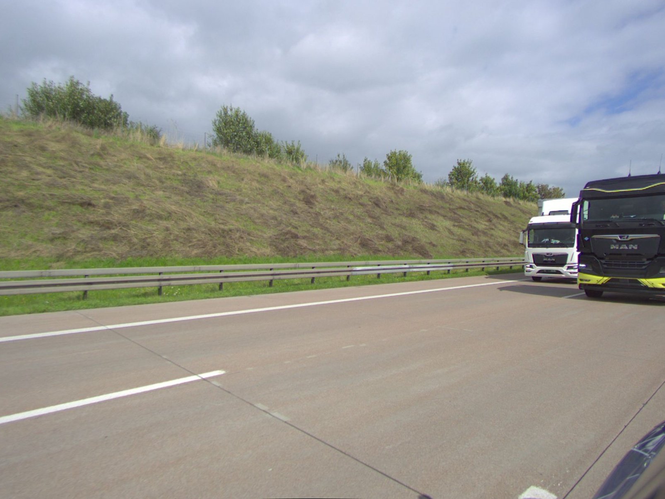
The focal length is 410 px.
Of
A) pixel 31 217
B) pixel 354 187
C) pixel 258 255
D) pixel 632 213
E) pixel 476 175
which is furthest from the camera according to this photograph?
pixel 476 175

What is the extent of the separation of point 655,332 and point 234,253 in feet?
49.3

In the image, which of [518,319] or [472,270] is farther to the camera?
[472,270]

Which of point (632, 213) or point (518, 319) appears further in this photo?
point (632, 213)

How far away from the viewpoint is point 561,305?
11.2 m

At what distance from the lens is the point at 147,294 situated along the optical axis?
11.8 meters

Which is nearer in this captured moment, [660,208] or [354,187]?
[660,208]

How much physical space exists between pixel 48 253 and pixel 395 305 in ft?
38.5

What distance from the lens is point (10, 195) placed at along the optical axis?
603 inches

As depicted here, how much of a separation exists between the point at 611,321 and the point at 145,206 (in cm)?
1778

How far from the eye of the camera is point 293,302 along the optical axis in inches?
438

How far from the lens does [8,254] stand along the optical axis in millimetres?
12880

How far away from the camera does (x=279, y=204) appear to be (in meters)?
25.3

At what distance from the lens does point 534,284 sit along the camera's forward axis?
17.0m

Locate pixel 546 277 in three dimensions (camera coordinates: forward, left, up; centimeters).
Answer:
(2204, -1112, -137)

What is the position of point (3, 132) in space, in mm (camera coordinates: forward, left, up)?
(18974, 15771, 5391)

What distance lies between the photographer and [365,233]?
89.6ft

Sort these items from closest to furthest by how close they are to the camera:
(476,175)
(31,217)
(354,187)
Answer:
(31,217), (354,187), (476,175)

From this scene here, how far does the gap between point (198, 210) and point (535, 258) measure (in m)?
16.3

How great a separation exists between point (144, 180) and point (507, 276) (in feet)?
63.6

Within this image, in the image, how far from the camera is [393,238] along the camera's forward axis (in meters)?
28.7

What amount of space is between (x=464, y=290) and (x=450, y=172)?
50.2m

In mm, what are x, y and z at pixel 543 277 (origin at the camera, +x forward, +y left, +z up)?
(20225, -10042, -1295)
